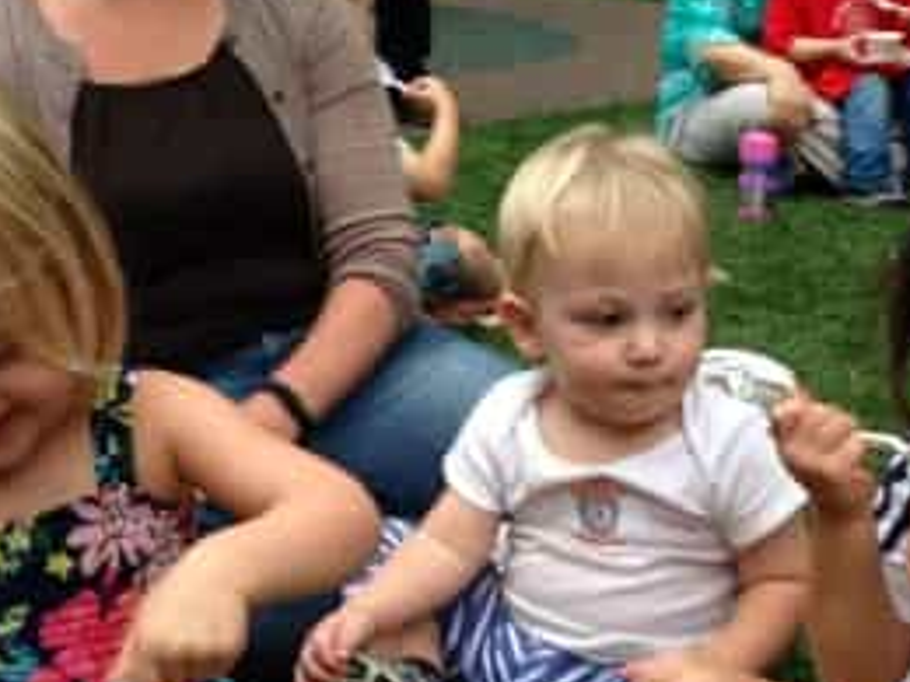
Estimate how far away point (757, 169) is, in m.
4.852
